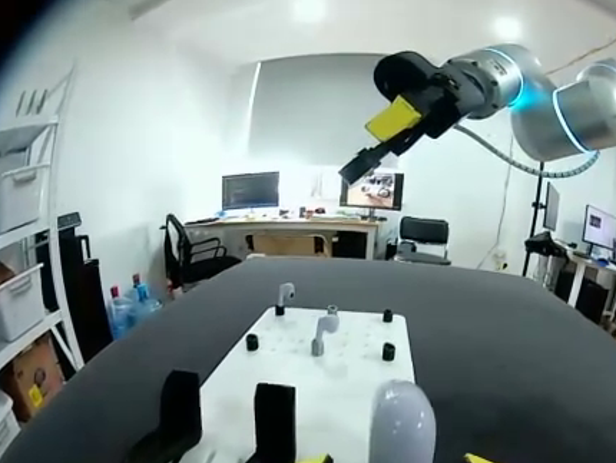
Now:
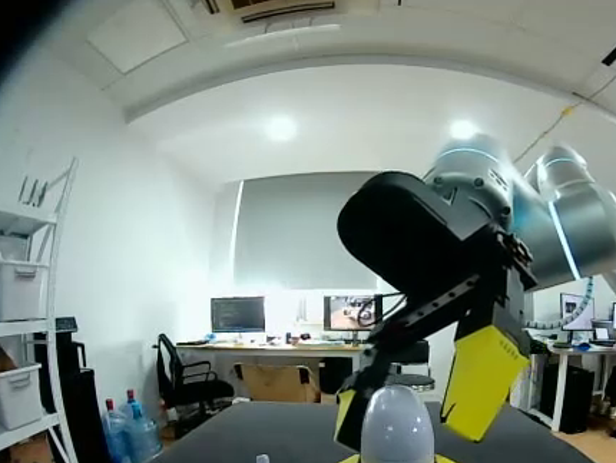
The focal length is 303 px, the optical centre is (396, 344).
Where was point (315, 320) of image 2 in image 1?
[331, 196]
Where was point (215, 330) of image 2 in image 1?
[226, 207]
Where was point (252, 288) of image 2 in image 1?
[267, 165]
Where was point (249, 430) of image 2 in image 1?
[265, 278]
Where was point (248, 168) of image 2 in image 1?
[267, 49]
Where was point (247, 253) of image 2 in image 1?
[262, 132]
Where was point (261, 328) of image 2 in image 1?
[274, 203]
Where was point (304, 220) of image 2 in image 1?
[324, 99]
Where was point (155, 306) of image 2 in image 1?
[163, 190]
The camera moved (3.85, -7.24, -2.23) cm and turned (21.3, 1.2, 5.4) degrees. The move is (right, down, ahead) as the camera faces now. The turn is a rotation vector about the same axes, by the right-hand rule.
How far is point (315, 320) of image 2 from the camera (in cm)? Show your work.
In image 1: (331, 196)
Lens distortion: too large to triangulate
Depth ≈ 284.0 cm
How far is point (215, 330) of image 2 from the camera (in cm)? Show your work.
In image 1: (226, 207)
Lens distortion: too large to triangulate
Depth ≈ 255.8 cm
